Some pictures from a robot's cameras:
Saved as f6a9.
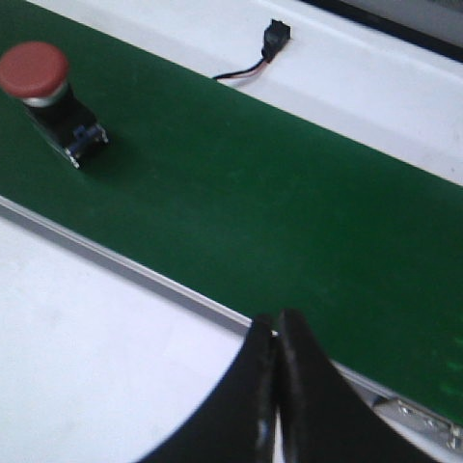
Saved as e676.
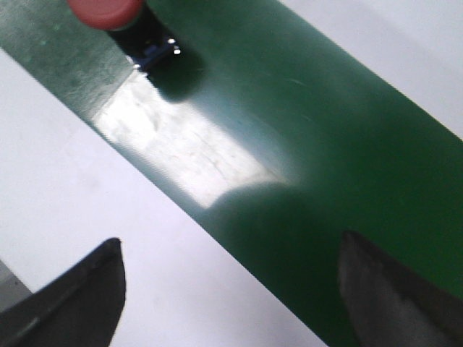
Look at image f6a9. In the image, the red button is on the left.
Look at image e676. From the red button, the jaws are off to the right as seen in the photo.
